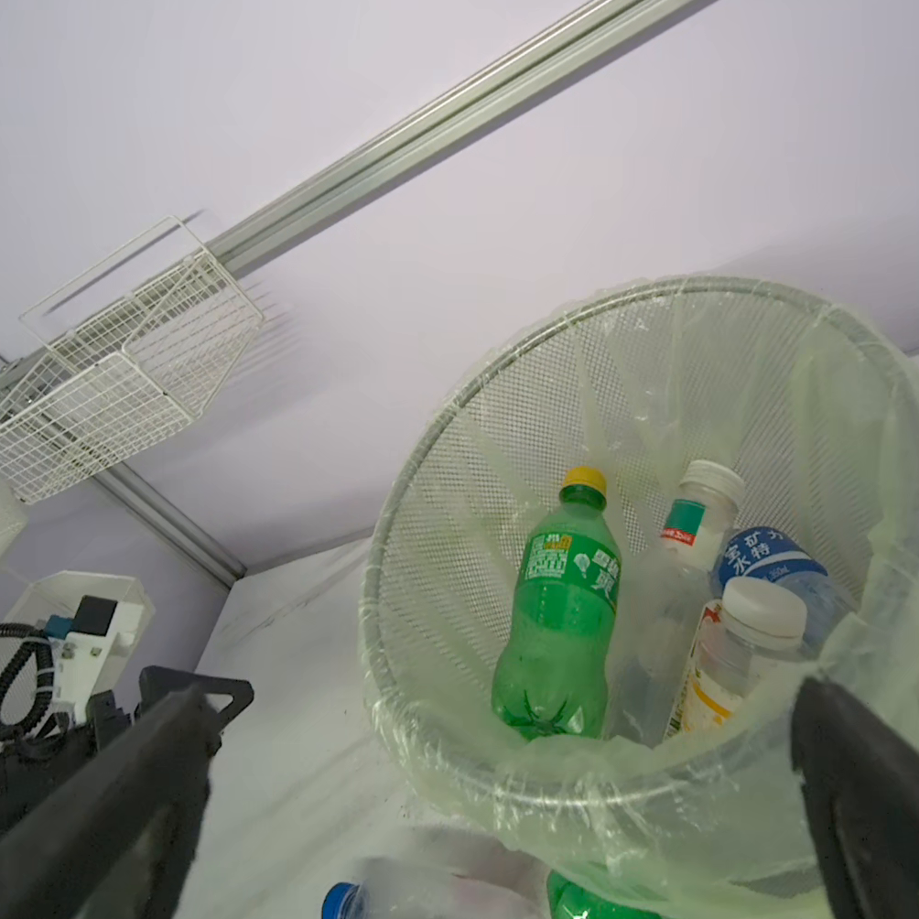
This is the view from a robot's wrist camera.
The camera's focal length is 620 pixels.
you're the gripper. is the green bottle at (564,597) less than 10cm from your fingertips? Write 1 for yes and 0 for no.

0

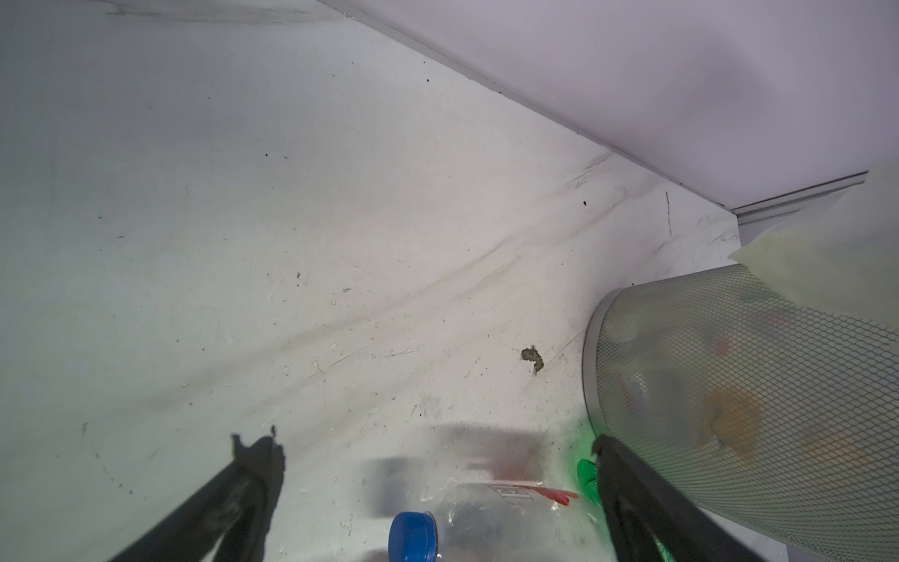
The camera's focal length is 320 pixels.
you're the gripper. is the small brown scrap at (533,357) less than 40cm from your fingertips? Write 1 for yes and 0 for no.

1

